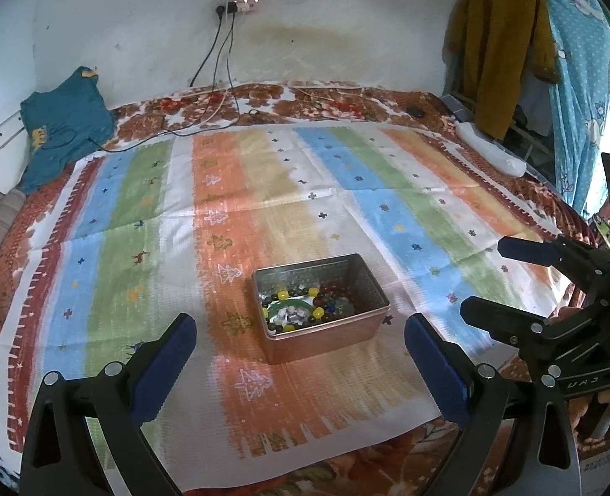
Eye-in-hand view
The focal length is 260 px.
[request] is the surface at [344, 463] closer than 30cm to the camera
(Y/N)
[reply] Y
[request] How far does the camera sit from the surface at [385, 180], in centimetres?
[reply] 60.6cm
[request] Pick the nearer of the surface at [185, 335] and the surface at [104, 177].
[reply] the surface at [185, 335]
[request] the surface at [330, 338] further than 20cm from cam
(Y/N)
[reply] Y
